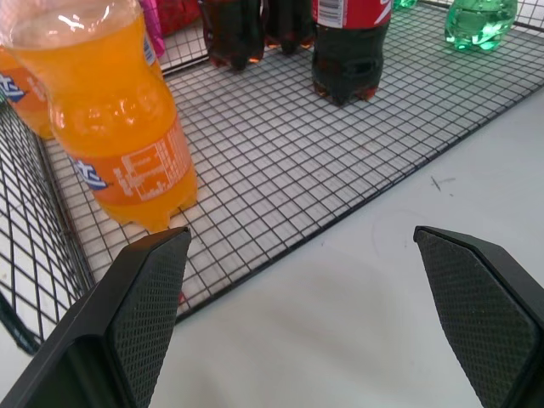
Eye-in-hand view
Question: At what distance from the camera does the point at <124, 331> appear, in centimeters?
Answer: 6 centimeters

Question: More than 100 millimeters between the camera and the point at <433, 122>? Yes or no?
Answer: Yes

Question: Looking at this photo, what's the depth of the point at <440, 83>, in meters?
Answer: 0.31 meters

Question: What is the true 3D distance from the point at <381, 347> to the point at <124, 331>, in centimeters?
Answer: 13 centimeters

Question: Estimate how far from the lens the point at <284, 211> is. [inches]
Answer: 9 inches

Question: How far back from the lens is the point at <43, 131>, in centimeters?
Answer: 28 centimeters

